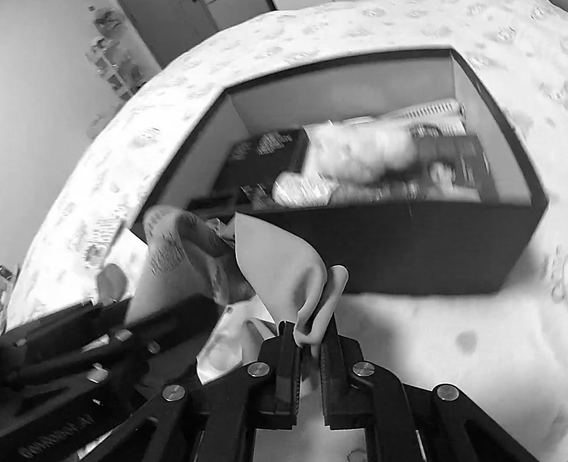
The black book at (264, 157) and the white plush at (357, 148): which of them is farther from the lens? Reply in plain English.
Seen from the camera, of the black book at (264, 157) and the white plush at (357, 148) the further one is the black book.
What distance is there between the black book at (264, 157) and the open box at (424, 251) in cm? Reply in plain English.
Taking depth into account, the black book at (264, 157) and the open box at (424, 251) are 22.2 centimeters apart.
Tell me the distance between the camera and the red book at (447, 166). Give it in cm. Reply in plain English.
The range from the camera to the red book at (447, 166) is 20.6 centimeters.
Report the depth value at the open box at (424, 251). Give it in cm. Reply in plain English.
The depth of the open box at (424, 251) is 14.3 centimeters.
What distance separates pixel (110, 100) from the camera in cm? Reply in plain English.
Along the camera's viewing axis, pixel (110, 100) is 200.1 centimeters out.
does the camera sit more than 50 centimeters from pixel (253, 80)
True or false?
false
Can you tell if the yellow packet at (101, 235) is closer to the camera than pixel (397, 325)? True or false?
false
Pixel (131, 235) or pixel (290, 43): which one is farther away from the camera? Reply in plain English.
Of the pair pixel (131, 235) and pixel (290, 43), the one farther out is pixel (290, 43).
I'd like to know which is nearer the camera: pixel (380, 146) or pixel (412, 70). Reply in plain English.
Of pixel (412, 70) and pixel (380, 146), the one nearer the lens is pixel (380, 146).
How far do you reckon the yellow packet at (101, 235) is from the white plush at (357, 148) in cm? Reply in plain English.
The Euclidean distance from the yellow packet at (101, 235) to the white plush at (357, 148) measures 47.9 centimeters.
